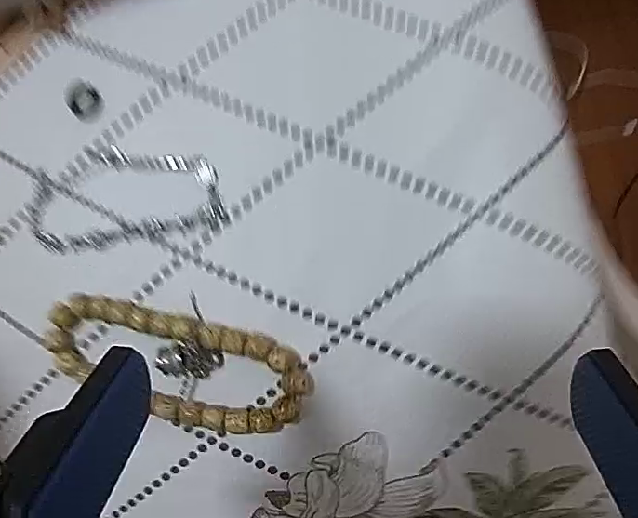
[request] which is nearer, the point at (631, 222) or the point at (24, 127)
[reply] point at (24, 127)
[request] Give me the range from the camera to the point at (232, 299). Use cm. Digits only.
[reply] 20.0
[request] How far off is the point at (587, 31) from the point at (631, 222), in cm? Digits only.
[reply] 25.2
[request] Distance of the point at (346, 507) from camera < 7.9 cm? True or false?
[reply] false
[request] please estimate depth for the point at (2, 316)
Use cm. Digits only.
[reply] 20.5
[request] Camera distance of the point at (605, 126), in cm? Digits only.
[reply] 62.2
